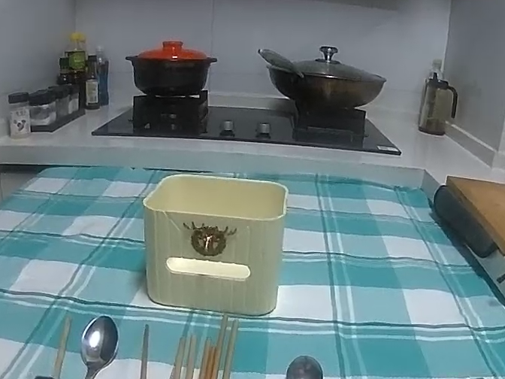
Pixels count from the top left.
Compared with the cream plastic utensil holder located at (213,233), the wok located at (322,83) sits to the right in the photo.
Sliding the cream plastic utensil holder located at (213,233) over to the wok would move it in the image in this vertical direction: up.
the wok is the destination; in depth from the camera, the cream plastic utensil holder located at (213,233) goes farther
